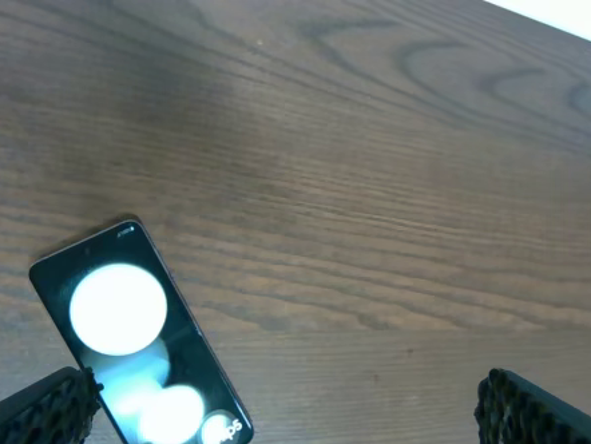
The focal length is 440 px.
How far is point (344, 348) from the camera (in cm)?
32.6
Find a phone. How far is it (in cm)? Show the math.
Location: (111, 296)
Edge pixels: (98, 381), (197, 326)
Span in pixels = √((197 − 98)² + (381 − 326)²) = 113 px
True span ≈ 6.5 cm
Depth = focal length × true span ÷ span in pixels = 440 × 6.5 ÷ 113 = 25.3 cm
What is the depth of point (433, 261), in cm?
37.5
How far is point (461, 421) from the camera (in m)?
0.35
